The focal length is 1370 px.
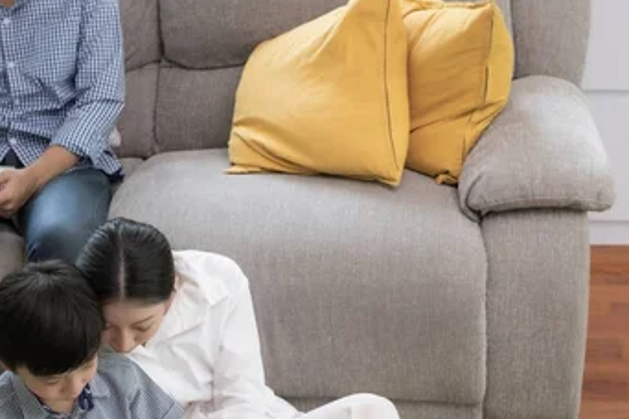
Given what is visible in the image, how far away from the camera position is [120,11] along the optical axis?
292cm

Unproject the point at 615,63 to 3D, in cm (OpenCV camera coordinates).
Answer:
(70, -34, 327)

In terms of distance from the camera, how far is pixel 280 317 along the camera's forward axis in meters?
2.48

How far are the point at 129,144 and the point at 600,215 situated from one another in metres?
1.20

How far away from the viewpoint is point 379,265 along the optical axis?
245 cm

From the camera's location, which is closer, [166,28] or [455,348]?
[455,348]

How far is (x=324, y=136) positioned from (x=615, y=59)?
3.04 ft

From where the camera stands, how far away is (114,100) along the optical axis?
106 inches

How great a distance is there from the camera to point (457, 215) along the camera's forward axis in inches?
100

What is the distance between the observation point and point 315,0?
2889mm

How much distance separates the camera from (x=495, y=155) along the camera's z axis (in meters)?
2.56

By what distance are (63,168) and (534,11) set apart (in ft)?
3.43

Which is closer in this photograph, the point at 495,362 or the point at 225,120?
the point at 495,362

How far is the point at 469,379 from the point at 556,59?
2.59 feet

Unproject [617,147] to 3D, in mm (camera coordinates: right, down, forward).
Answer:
(722, -147, 3331)

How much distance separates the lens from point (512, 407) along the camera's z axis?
255 cm

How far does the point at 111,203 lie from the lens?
8.82ft

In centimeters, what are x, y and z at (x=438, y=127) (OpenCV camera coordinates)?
(24, -16, 271)

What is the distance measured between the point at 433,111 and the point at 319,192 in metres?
0.29

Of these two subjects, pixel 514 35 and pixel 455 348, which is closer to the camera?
pixel 455 348

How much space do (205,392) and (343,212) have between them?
512 mm
